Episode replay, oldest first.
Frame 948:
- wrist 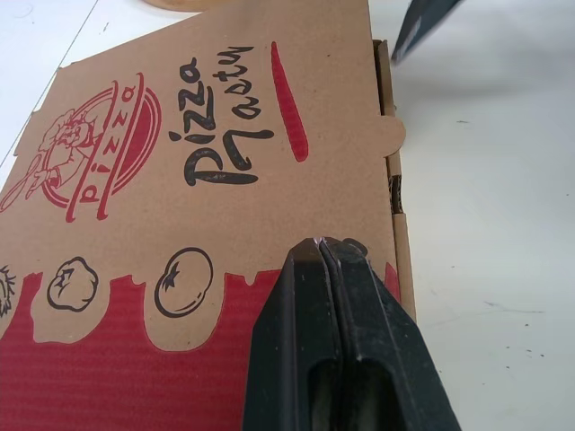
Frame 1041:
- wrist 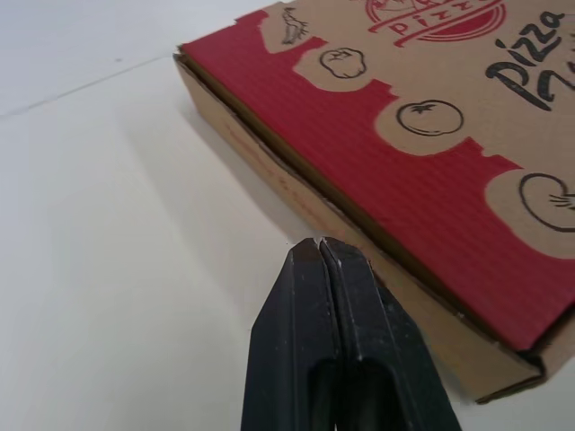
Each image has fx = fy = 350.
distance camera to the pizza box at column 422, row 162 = 11 cm
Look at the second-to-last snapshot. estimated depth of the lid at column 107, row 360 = 11 cm
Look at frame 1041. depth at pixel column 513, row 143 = 12 cm
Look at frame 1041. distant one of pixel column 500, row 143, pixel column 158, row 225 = pixel column 158, row 225
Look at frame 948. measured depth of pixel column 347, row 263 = 8 cm
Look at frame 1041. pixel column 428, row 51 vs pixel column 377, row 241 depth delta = 5 cm
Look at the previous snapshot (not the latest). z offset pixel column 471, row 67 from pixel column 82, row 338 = 6 cm
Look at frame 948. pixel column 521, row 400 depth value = 12 cm
